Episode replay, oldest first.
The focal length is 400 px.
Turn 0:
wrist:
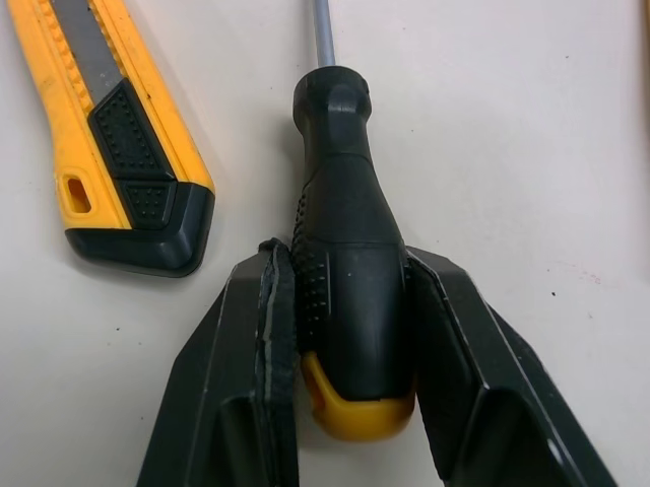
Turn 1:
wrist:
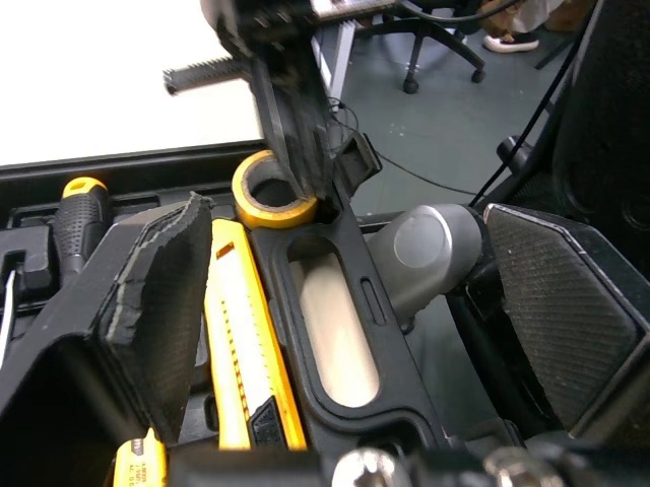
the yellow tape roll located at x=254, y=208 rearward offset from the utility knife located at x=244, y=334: 42 mm.
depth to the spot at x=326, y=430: 169 mm.
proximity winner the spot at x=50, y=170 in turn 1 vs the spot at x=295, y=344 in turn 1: The spot at x=295, y=344 in turn 1.
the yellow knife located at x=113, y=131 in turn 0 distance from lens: 100 mm.
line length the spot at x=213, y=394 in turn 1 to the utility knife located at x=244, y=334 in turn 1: 30 mm.
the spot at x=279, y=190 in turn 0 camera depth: 110 mm.
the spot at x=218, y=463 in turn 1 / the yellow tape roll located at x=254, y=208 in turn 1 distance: 194 mm.
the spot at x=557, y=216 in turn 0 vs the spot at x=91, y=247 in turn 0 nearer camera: The spot at x=91, y=247 in turn 0.
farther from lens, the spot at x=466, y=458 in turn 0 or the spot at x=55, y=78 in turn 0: The spot at x=55, y=78 in turn 0.
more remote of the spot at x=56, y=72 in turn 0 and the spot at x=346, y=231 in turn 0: The spot at x=56, y=72 in turn 0.
